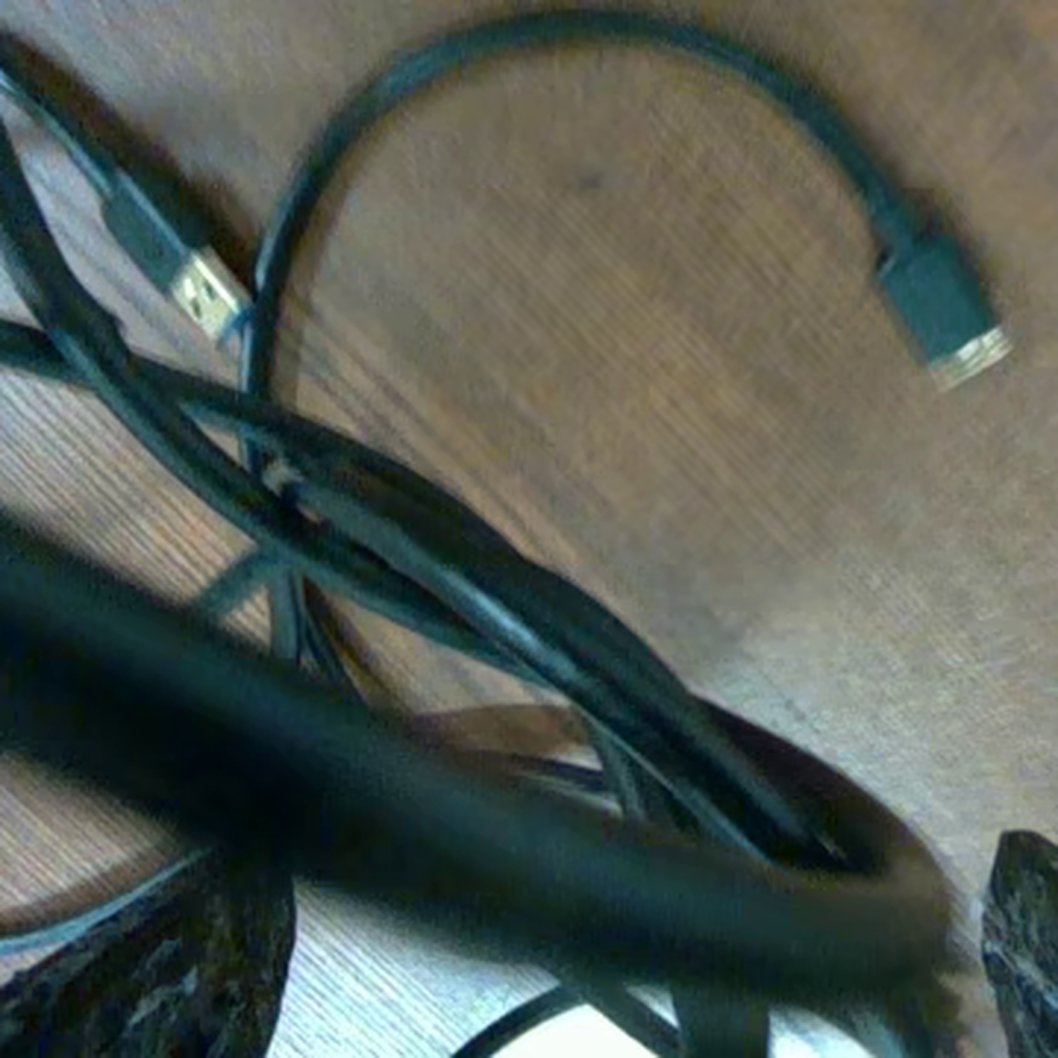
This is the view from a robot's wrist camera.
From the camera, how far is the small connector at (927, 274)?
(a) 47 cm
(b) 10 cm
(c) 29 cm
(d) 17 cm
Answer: (d) 17 cm
